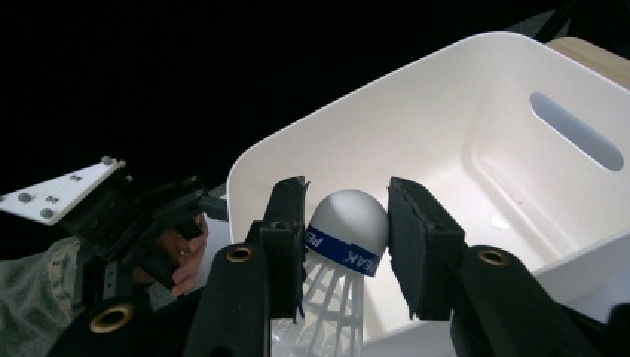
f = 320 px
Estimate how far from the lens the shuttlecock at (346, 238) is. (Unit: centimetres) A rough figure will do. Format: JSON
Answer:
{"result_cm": 9}
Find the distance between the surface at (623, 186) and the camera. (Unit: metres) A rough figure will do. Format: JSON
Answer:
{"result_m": 0.21}
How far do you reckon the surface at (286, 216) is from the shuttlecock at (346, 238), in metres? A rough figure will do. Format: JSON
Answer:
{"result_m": 0.02}
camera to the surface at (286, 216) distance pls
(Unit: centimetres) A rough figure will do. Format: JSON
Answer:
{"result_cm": 8}
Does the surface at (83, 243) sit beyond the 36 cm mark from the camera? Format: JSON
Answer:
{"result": false}
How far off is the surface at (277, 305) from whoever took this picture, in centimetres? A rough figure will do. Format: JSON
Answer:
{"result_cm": 7}
